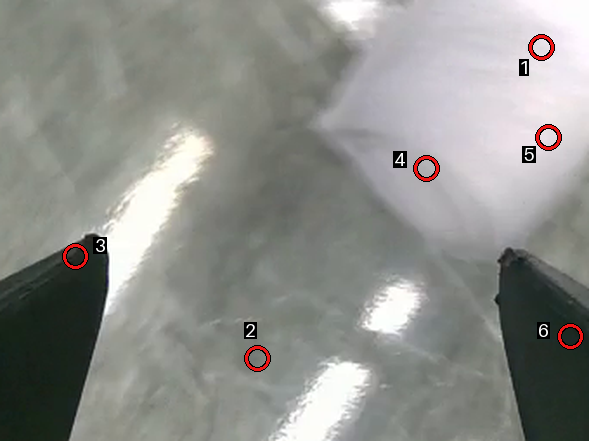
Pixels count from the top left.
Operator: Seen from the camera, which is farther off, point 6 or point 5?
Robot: point 5
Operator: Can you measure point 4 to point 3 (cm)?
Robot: 22.2
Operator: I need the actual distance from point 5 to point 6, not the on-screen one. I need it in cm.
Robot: 25.0
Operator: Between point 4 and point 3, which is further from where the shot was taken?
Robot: point 4
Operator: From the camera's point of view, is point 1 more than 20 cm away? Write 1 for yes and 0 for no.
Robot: 1
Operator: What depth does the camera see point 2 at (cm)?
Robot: 32.8
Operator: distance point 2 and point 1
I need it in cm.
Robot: 20.7
